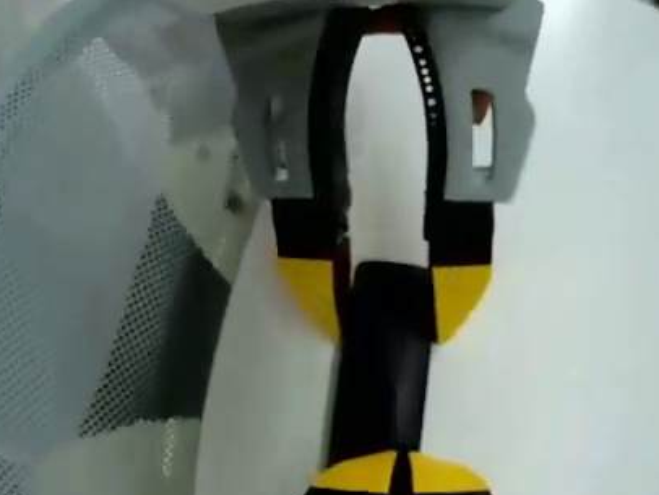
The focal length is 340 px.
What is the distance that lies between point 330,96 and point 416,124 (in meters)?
0.126

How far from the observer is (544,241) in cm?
16.6

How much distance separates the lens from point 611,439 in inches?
4.50

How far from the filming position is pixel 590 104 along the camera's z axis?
0.664 feet

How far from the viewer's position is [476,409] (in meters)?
0.140

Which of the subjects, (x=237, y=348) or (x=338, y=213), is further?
(x=237, y=348)

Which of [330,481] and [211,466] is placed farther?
[211,466]

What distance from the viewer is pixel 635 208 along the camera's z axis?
6.38 inches

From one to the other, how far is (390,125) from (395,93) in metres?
0.035

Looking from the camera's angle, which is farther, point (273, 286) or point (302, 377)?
point (273, 286)

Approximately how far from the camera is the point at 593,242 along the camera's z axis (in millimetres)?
160

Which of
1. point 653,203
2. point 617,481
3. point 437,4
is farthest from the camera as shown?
point 653,203

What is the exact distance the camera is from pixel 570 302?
0.150 meters

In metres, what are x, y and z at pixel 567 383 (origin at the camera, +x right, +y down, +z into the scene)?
(0.119, 0.069, 0.134)

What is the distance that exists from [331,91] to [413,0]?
4.1 cm

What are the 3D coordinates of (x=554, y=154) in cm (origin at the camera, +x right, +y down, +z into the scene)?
(14.6, -6.6, 18.8)

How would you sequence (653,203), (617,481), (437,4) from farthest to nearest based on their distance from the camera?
1. (653,203)
2. (617,481)
3. (437,4)

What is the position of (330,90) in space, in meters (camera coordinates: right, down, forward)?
(-0.002, -0.052, 0.105)

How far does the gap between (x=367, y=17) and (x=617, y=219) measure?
0.624ft

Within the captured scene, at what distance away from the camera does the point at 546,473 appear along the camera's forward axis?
0.386 feet

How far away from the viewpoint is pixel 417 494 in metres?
0.069

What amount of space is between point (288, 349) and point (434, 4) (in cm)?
15.8

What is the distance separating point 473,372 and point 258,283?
0.121 meters
